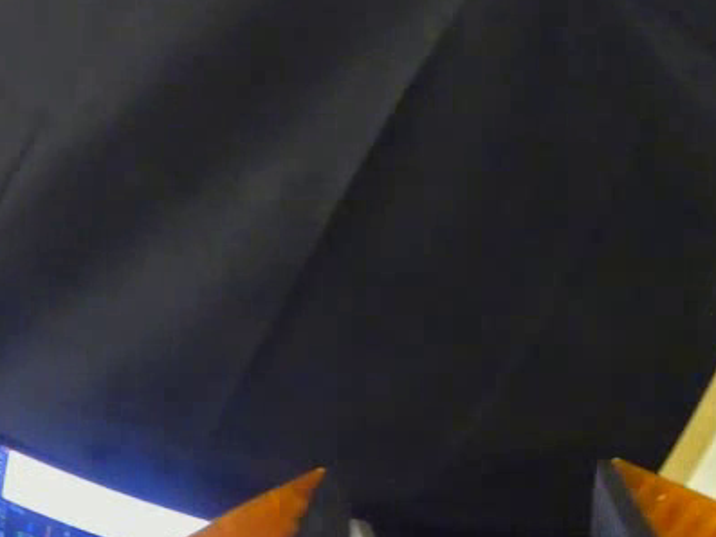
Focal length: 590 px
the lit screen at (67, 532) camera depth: 63.5cm.
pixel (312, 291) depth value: 76.6cm.
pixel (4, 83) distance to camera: 68.3cm.
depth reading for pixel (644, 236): 78.9cm.
